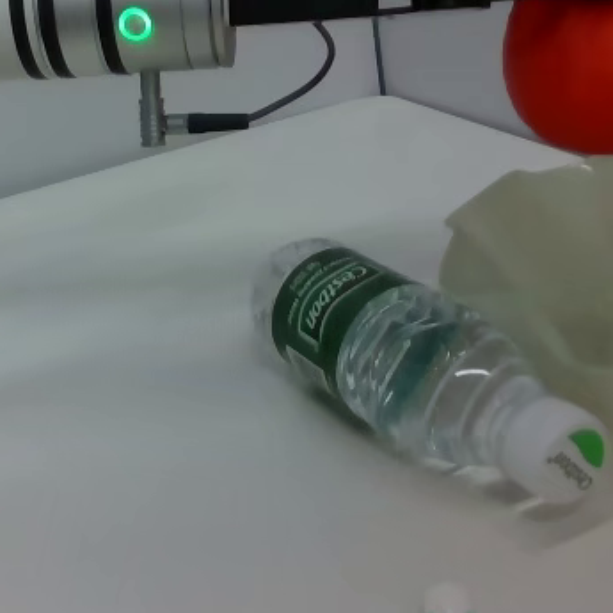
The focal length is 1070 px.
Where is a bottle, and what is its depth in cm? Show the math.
Pixel: (411, 365)
Opposite edges: (387, 441), (469, 310)
Span in pixels = √((469 − 387)² + (441 − 310)²) = 155 px
True span ≈ 5.8 cm
Depth = focal length × true span ÷ span in pixels = 1070 × 5.8 ÷ 155 = 40.0 cm
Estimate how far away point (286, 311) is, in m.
0.446
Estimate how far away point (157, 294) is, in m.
0.608
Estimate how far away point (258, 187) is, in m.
0.744
